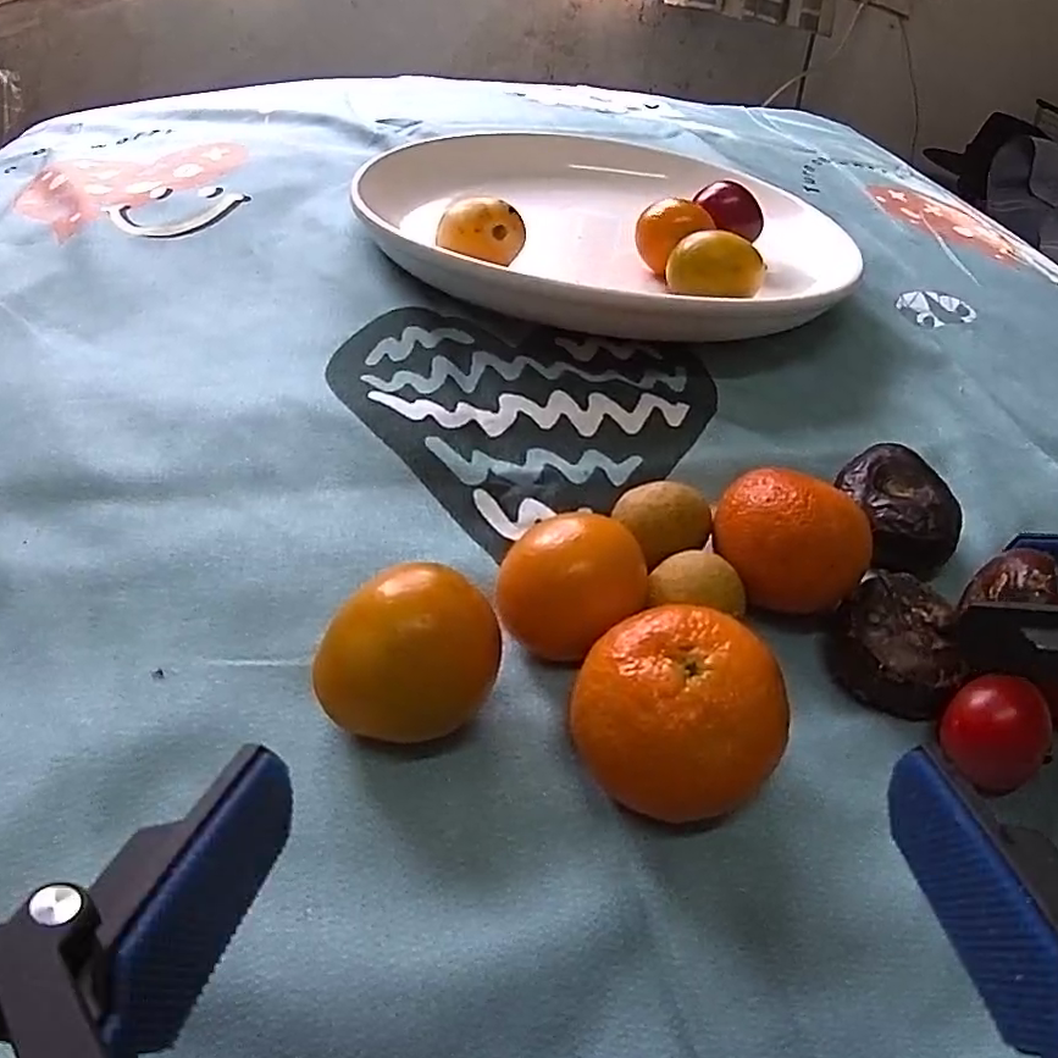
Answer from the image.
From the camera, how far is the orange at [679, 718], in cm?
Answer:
Depth: 13.8 centimetres.
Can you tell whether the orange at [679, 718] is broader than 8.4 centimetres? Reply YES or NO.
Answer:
NO
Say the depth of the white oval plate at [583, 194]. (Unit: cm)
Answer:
41.1 centimetres from the camera.
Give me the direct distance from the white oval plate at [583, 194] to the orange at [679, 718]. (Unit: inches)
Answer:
Roughly 14.2 inches.
